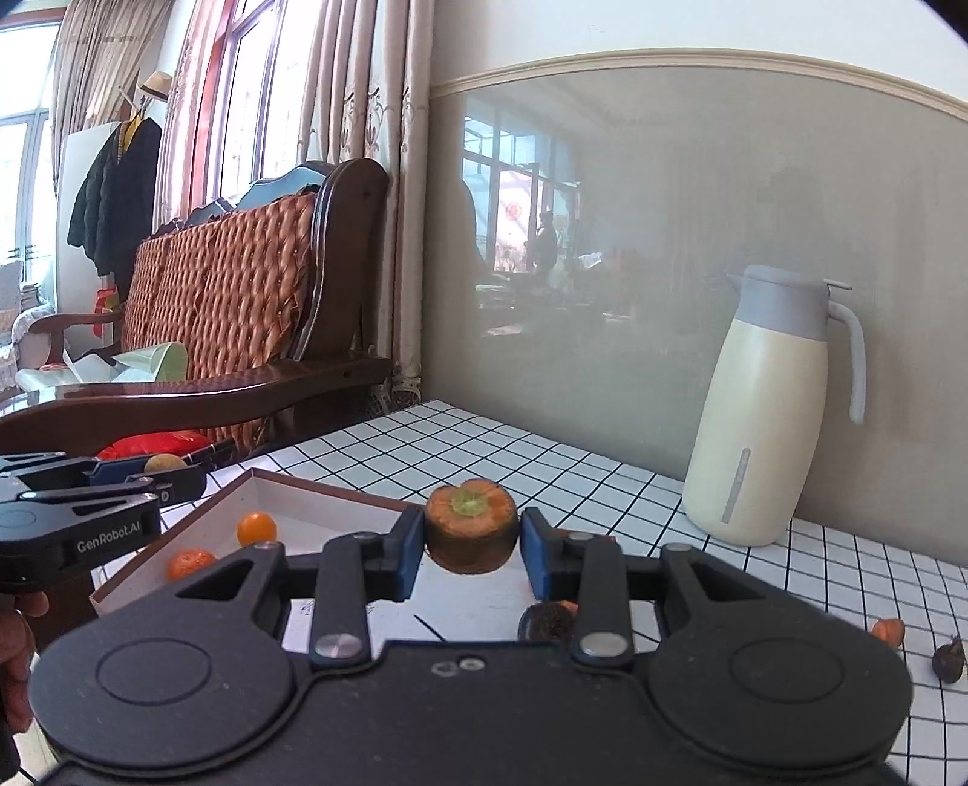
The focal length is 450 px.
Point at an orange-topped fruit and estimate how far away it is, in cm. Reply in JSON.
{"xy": [472, 532], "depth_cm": 13.1}
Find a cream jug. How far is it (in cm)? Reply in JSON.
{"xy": [763, 424], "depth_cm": 35.4}
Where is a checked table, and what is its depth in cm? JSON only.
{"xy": [545, 460], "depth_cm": 56.3}
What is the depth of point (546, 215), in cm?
59.8
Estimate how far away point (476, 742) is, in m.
0.040
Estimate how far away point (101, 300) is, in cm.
171.4
